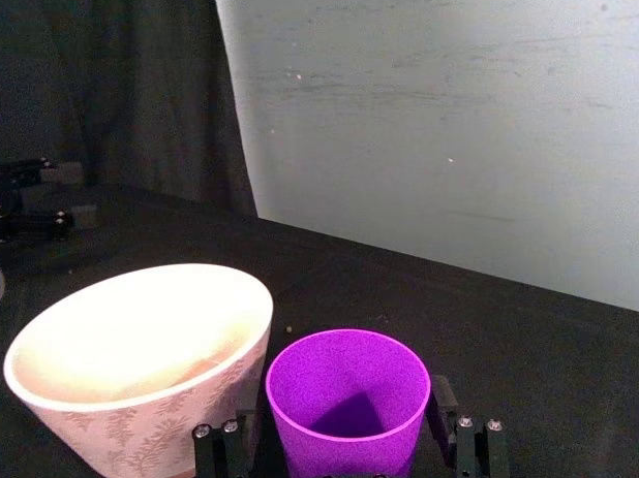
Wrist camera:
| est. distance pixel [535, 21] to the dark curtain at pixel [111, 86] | 736 mm. |
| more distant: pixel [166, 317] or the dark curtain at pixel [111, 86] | The dark curtain at pixel [111, 86]. |
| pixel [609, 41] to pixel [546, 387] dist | 477 mm. |
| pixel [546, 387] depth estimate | 267 mm. |
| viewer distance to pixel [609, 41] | 513 mm. |
